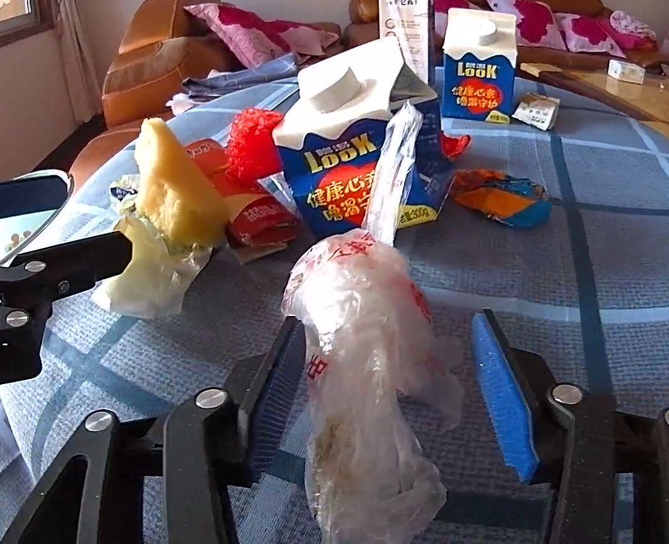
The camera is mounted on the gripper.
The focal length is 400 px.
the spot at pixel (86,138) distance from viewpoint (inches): 86.2
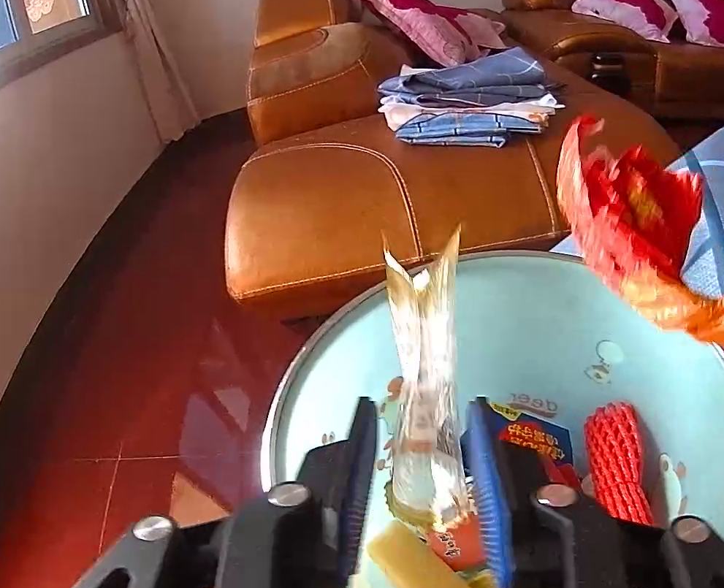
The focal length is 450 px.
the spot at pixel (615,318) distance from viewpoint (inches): 8.9
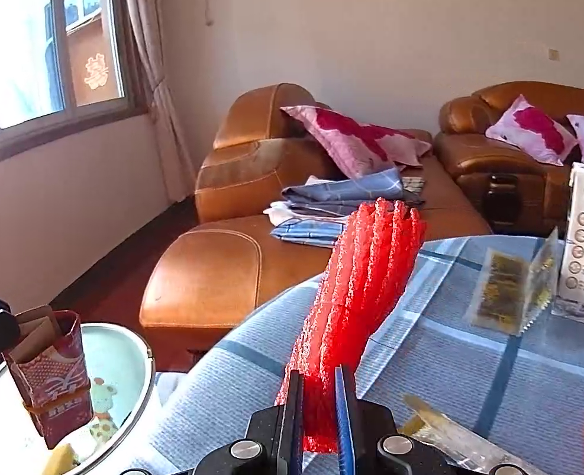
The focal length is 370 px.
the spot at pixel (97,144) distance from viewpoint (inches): 76.0
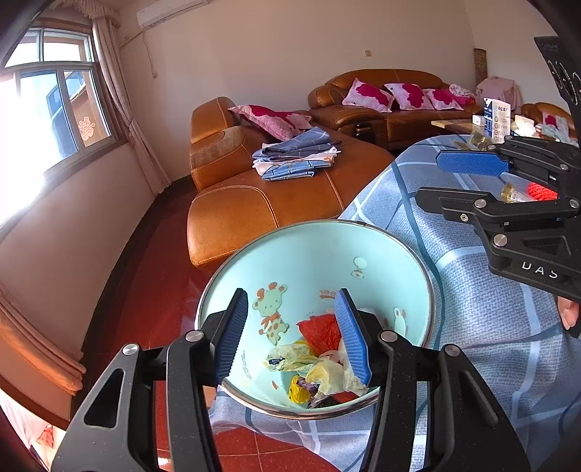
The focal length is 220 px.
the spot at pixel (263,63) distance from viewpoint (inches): 74.5
